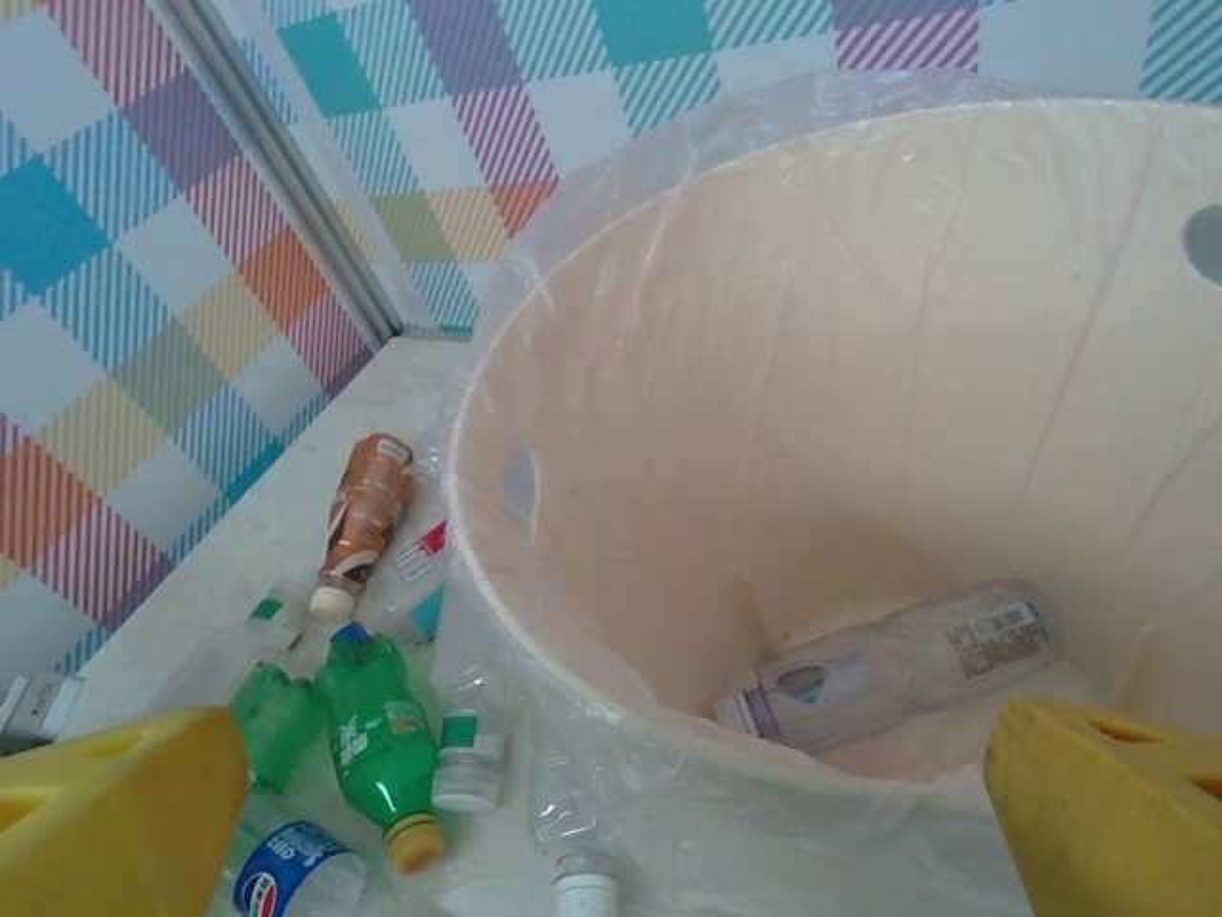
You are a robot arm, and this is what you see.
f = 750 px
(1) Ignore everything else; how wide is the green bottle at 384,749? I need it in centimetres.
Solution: 6.0 centimetres
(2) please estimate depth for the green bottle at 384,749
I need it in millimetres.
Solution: 450 millimetres
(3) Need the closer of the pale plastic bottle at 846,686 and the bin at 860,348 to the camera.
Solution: The bin
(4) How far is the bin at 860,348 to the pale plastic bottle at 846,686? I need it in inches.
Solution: 7.4 inches
